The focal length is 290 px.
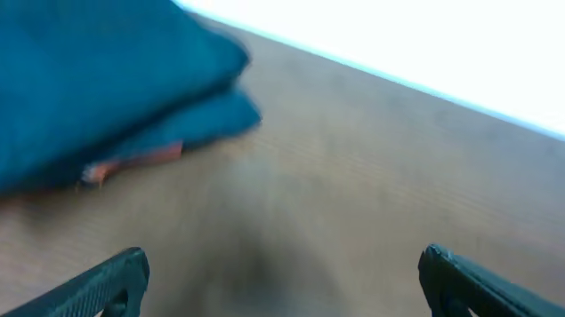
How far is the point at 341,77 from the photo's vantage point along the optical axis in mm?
526

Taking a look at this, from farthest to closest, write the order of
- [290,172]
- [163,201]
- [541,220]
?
[541,220]
[290,172]
[163,201]

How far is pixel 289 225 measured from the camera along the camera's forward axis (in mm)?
284

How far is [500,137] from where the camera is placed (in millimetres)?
532

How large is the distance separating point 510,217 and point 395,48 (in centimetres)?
34.9

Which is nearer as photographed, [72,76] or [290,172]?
[72,76]

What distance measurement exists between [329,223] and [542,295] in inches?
9.58

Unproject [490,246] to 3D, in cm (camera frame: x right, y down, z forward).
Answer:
(24.5, 10.4, 33.4)

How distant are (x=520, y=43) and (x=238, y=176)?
0.558m

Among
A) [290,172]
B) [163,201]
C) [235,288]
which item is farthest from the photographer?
[290,172]

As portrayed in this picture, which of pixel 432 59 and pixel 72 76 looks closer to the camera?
pixel 72 76

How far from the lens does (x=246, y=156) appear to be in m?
0.332

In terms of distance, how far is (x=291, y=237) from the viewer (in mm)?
276

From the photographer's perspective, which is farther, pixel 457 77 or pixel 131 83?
pixel 457 77

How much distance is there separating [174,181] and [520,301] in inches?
10.75

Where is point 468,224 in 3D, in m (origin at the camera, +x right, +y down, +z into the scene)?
(0.229, 0.081, 0.350)

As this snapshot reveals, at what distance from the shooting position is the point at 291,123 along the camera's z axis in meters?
0.395

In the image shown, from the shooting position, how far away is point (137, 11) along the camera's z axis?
0.223 m

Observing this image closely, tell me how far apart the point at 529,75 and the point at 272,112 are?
511 mm

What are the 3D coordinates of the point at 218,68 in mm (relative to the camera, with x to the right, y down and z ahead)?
(-60, -84, 270)

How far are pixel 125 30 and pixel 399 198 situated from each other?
0.325 m

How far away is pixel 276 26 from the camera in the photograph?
1.838 feet

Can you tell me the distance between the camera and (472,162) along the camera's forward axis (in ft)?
1.466
